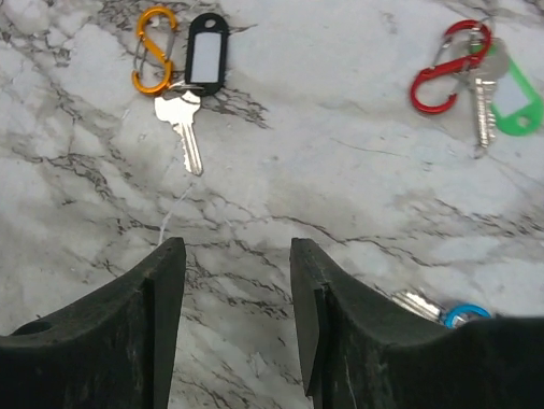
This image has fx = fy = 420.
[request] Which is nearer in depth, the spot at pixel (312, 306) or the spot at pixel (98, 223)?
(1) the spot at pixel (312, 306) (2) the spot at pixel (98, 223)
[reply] 1
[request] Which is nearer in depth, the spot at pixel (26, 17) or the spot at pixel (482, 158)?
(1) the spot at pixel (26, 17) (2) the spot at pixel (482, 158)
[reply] 2
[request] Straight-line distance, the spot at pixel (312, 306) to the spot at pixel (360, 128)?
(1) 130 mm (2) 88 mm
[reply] 1
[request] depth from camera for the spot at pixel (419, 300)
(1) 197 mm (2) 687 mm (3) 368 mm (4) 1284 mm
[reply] 1
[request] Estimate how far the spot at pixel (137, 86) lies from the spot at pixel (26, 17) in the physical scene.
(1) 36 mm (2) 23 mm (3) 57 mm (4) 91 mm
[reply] 4
